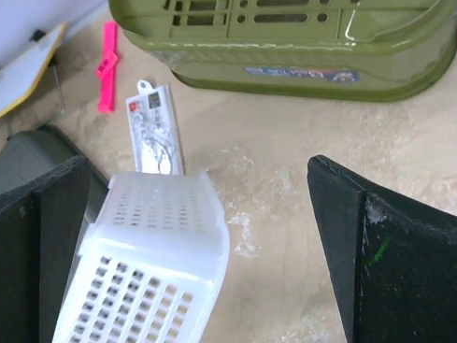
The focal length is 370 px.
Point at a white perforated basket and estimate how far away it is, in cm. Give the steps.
Pixel: (146, 282)
Edge pixels: (80, 257), (227, 257)
Apparent size = 227 − 80 = 147 px
Real size ≈ 11.6 cm
Depth = focal length × real size / apparent size = 370 × 11.6 / 147 = 29.2 cm
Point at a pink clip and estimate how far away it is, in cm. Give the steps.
Pixel: (105, 71)
Edge pixels: (102, 112), (110, 22)
Apparent size = √((110 − 102)² + (112 − 22)²) = 90 px
Real size ≈ 15.8 cm
Depth = focal length × real size / apparent size = 370 × 15.8 / 90 = 65.0 cm
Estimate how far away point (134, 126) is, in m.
0.585
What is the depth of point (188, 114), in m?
0.546
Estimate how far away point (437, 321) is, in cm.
7.1
